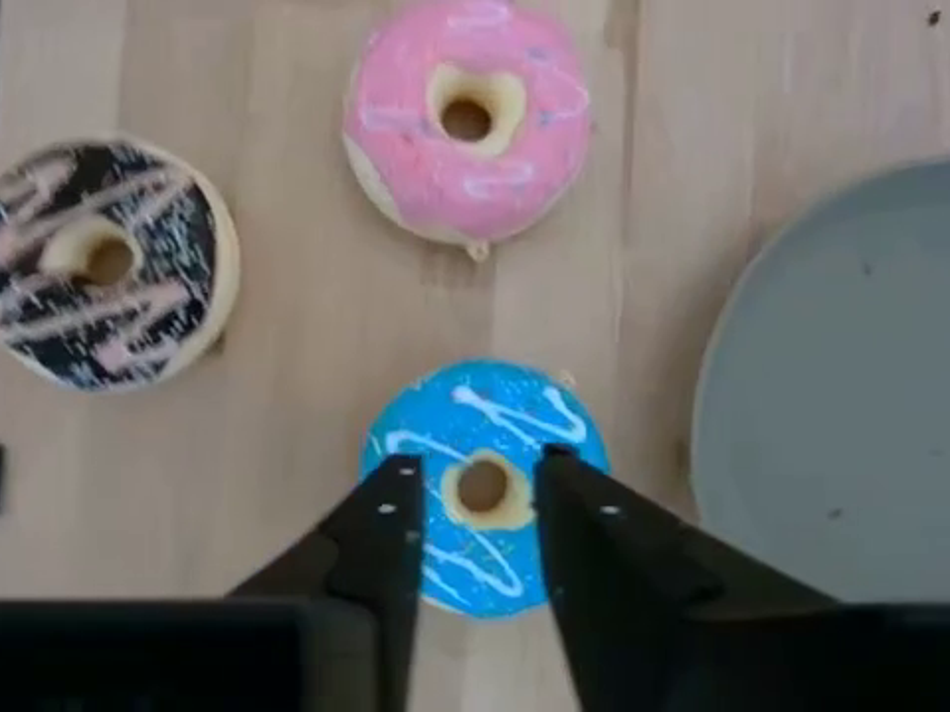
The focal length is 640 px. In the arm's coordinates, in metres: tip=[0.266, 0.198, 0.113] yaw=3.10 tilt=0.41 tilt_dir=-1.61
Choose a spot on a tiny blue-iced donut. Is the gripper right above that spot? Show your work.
Tiny blue-iced donut: at (477, 416)
Going straight down, the gripper lands at: (451, 430)
Error right in the picture: about 0.008 m
Error up in the picture: about 0.004 m
Picture right, in the arm's axes = (cos(yaw), sin(yaw)) = (cos(3.10), sin(3.10)) = (-0.999, 0.042)
Picture up, in the arm's axes = (-sin(yaw), cos(yaw)) = (-0.042, -0.999)
Move = error right * picture right + error up * picture up = 0.008 * (-0.999, 0.042) + 0.004 * (-0.042, -0.999) = (-0.008, -0.004) m
New position = tip + move = (0.266, 0.198) + (-0.008, -0.004) = (0.258, 0.194) m
Length of the move = sqrt((-0.008)^2 + (-0.004)^2) = 0.009 m
Lined up (within 0.02 m)? 0.009 < 0.02, so yes
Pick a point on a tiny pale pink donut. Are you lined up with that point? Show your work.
Tiny pale pink donut: at (464, 190)
Going straight down, the gripper lands at: (451, 430)
Error right in the picture: about 0.004 m
Error up in the picture: about 0.076 m
Picture right, in the arm's axes = (cos(yaw), sin(yaw)) = (cos(3.10), sin(3.10)) = (-0.999, 0.042)
Picture up, in the arm's axes = (-sin(yaw), cos(yaw)) = (-0.042, -0.999)
Move = error right * picture right + error up * picture up = 0.004 * (-0.999, 0.042) + 0.076 * (-0.042, -0.999) = (-0.007, -0.076) m
New position = tip + move = (0.266, 0.198) + (-0.007, -0.076) = (0.259, 0.122) m
Length of the move = sqrt((-0.007)^2 + (-0.076)^2) = 0.076 m
Lined up (within 0.02 m)? 0.076 >= 0.02, so no
